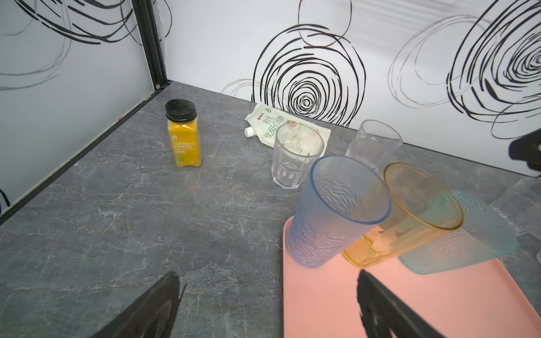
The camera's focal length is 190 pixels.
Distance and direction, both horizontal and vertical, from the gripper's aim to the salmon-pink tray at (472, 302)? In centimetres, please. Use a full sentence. You point straight at the salmon-pink tray at (472, 302) after moving 31 cm to the right and 20 cm down.
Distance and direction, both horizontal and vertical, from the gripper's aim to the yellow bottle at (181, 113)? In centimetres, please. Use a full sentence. You point straight at the yellow bottle at (181, 113) after moving 12 cm to the left and 3 cm up.
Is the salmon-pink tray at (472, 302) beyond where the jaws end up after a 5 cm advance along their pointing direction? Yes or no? Yes.
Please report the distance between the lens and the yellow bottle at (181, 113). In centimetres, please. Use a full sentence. By my estimate, the yellow bottle at (181, 113) is 28 cm from the camera.
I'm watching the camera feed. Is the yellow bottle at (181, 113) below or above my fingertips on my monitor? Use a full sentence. In the photo, the yellow bottle at (181, 113) is above the fingertips.
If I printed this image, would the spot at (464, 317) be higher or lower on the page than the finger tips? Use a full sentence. In the image, the spot at (464, 317) appears lower than the finger tips.
